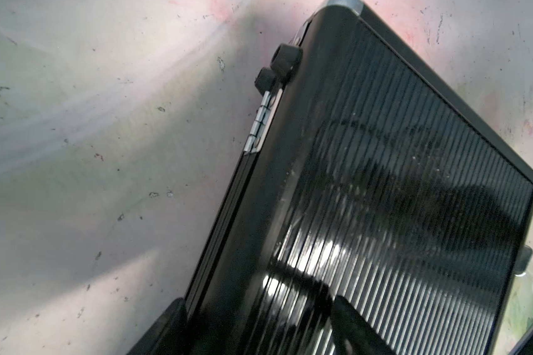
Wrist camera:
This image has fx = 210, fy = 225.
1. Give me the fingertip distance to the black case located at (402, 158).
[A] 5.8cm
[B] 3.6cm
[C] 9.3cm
C
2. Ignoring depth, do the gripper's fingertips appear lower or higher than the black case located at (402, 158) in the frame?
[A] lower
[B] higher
A
